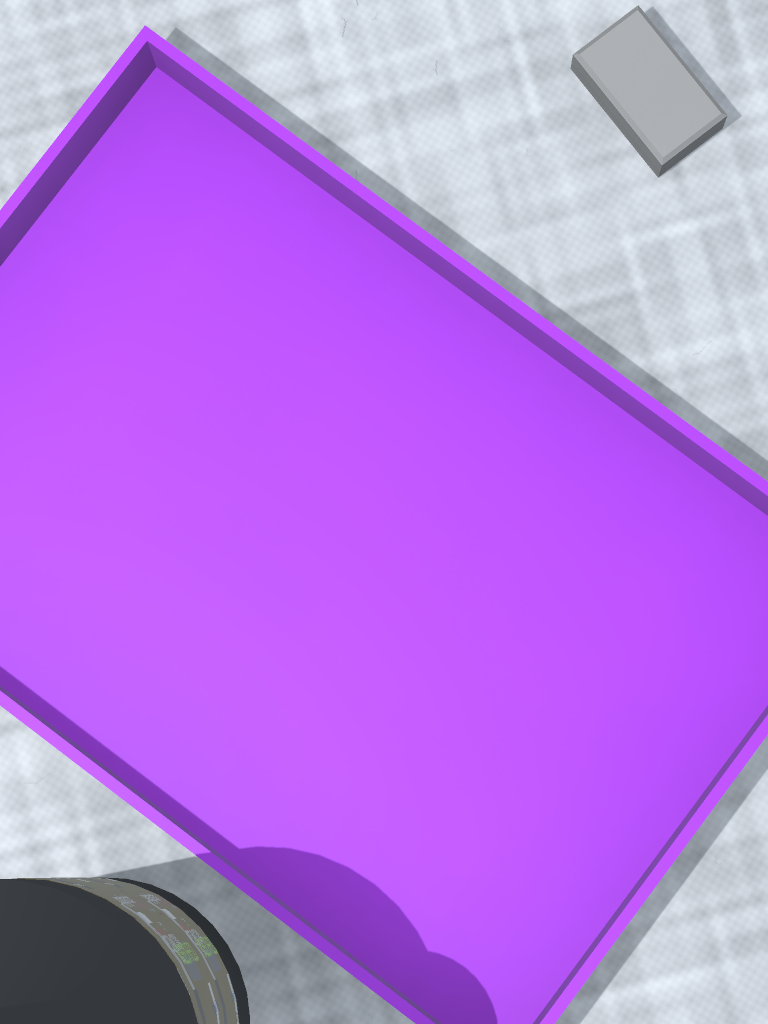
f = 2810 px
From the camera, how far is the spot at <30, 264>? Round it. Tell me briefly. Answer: About 76cm.
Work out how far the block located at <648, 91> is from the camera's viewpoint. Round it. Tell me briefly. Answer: About 75cm from the camera.
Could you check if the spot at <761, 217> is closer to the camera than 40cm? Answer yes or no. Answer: No
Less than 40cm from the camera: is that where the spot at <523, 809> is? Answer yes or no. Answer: No
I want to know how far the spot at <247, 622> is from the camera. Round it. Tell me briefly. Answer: The depth is 74cm.
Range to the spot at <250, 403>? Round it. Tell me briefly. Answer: I'd estimate 75cm.
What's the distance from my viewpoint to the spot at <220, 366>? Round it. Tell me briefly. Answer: 75cm or so.
